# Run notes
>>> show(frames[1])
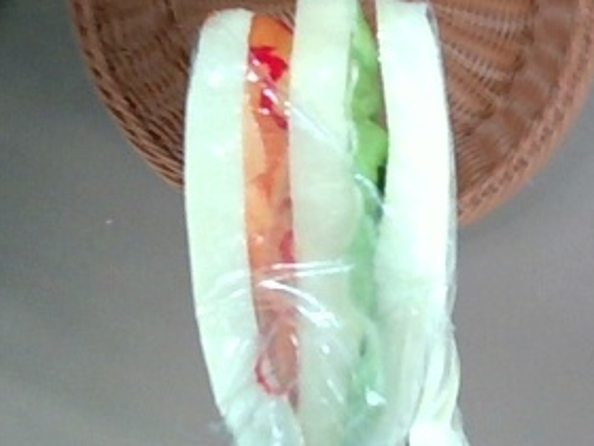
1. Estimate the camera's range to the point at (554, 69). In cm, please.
About 42.8 cm from the camera.
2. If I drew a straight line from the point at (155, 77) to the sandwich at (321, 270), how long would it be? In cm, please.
Roughly 40.0 cm.
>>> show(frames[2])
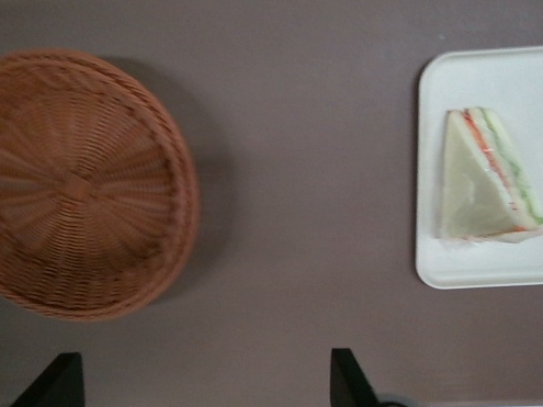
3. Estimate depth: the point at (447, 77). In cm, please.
Depth: 45.2 cm.
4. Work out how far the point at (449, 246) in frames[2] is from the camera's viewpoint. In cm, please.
Somewhere near 49.5 cm.
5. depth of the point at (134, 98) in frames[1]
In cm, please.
It's roughly 49.5 cm from the lens.
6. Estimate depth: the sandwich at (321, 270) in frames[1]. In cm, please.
Looks like 12.3 cm.
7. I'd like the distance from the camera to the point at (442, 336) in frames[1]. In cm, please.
About 12.4 cm.
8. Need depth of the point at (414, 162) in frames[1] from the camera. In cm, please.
Its depth is about 12.6 cm.
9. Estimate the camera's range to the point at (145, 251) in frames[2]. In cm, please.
The point at (145, 251) in frames[2] sits about 49.4 cm away.
